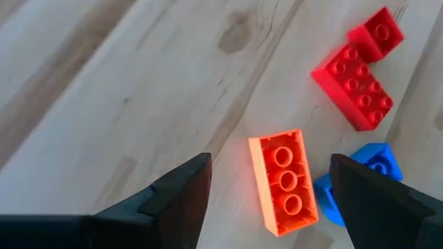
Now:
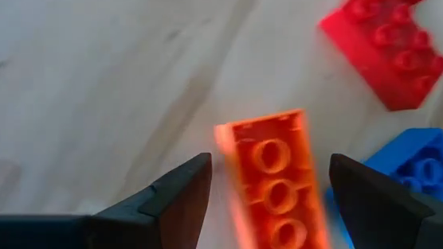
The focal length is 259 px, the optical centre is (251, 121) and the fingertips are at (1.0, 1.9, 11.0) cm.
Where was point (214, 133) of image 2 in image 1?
[248, 143]
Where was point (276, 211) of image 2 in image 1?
[285, 189]
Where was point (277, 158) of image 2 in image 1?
[286, 158]
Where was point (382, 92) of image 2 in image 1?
[351, 119]
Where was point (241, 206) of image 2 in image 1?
[264, 186]
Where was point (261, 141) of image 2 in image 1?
[276, 148]
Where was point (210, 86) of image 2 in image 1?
[243, 113]
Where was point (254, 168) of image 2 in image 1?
[272, 164]
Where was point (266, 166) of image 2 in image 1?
[279, 163]
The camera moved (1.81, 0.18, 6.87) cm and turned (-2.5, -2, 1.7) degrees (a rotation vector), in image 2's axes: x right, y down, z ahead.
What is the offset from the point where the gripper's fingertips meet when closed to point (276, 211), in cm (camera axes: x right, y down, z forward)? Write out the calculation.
Match in image 1: (285, 189)
Lens distortion: small
With the camera's turn undone = (285, 189) rotated by (2.5, 2, -1.7) degrees = (296, 176)
Parallax in y = 176 − 211 = -35 px
Pixels from centre = 176 − 121 = 55 px
Depth = (focal length × move down − pixels from centre × move ahead) ÷ parallax = (259 × 0.18 − 55 × 6.87) ÷ (-35) = (46.62 − 377.85) ÷ (-35) = -331.23 ÷ (-35) = 9.5 cm
Right of the camera = (x − centre x) × depth ÷ focal length = (276 − 251) × 9.5 ÷ 259 = 0.9 cm
Down from the camera = (y − centre y) × depth ÷ focal length = (211 − 121) × 9.5 ÷ 259 = 3.3 cm
From the fingertips = (right, down, depth) − fingertips = (0.9, 3.3, 9.5) − (1.0, 1.9, 11.0) = (-0.1, 1.4, -1.5) cm
If I closed now, would that point be between the fingertips? yes
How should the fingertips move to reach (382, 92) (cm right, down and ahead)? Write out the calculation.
Match in image 1: (351, 119)
Lens distortion: small
With the camera's turn undone = (351, 119) rotated by (2.5, 2, -1.7) degrees = (361, 104)
Parallax in x = 361 − 382 = -21 px
Pixels from centre = 361 − 251 = 110 px
Depth = (focal length × move right − pixels from centre × move ahead) ÷ parallax = (259 × 1.81 − 110 × 6.87) ÷ (-21) = (468.79 − 755.7) ÷ (-21) = -286.91 ÷ (-21) = 13.7 cm
Right of the camera = (x − centre x) × depth ÷ focal length = (382 − 251) × 13.7 ÷ 259 = 6.9 cm
Down from the camera = (y − centre y) × depth ÷ focal length = (92 − 121) × 13.7 ÷ 259 = -1.5 cm
From the fingertips = (right, down, depth) − fingertips = (6.9, -1.5, 13.7) − (1.0, 1.9, 11.0) = (5.9, -3.4, 2.7) cm
If I closed now, would that point be between the fingertips? no
